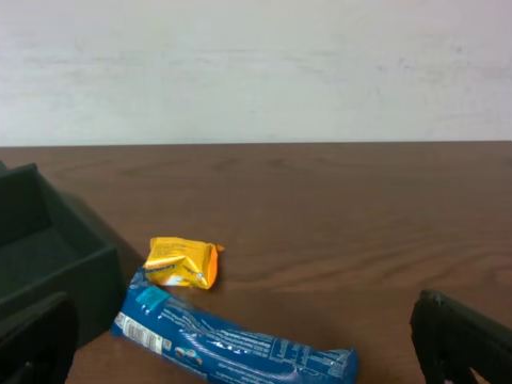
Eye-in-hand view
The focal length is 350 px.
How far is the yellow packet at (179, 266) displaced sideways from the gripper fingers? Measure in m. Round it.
Left: 0.06 meters
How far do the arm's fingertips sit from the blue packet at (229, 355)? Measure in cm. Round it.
15 centimeters
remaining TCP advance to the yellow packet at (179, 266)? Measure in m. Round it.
0.18 meters
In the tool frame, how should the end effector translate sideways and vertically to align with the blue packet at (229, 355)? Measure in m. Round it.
Left: 0.01 meters and down: 0.12 meters
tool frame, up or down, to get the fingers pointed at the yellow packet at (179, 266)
Down
